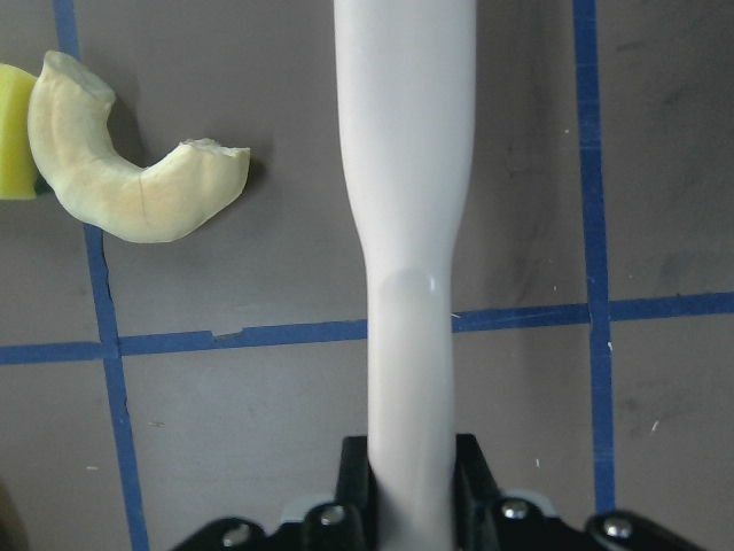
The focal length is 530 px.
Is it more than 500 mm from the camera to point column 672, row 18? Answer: no
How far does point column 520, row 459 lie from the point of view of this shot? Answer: 266 mm
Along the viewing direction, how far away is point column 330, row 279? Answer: 261 mm
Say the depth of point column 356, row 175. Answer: 154 mm
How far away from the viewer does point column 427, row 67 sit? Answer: 145 mm
